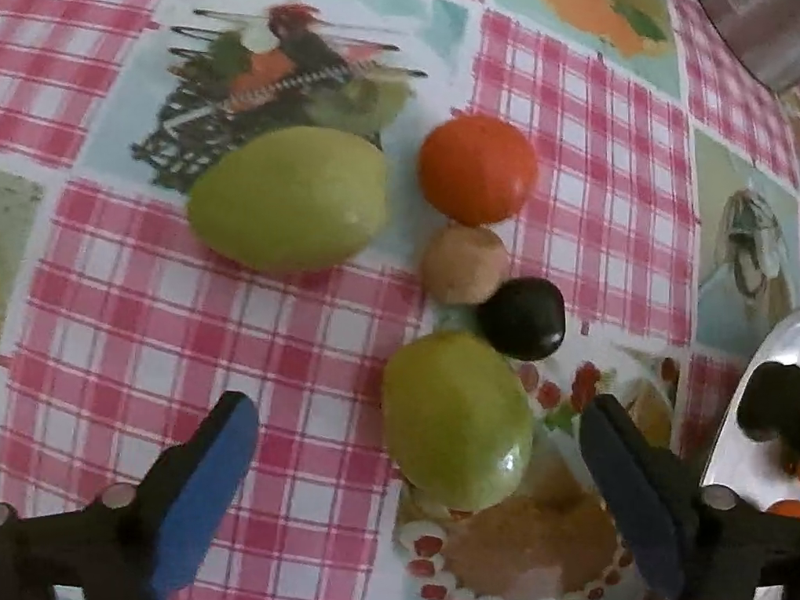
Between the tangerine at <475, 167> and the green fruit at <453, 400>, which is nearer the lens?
Looks like the green fruit.

